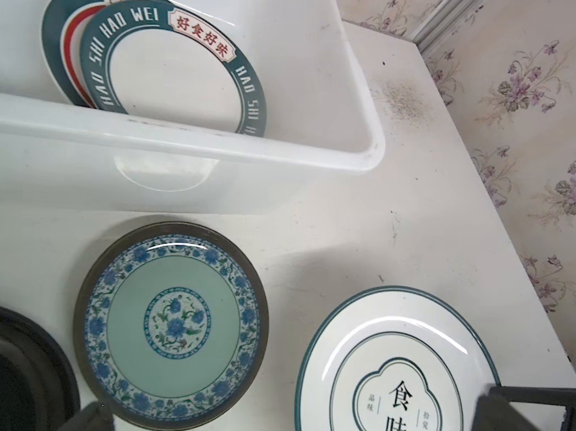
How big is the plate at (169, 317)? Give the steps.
Physical size ≈ 14.8 cm
Edges: (74, 326), (267, 326)
Size in pixels = 267 - 74 = 193 px
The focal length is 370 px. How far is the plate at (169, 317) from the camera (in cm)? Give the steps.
Distance = focal length × physical size / size in pixels = 370 × 14.8 / 193 = 28.4 cm
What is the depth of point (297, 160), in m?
0.25
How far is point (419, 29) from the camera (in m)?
0.82
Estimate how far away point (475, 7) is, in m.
0.76
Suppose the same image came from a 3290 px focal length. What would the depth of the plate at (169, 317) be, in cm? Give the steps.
Distance = focal length × physical size / size in pixels = 3290 × 14.8 / 193 = 252.3 cm
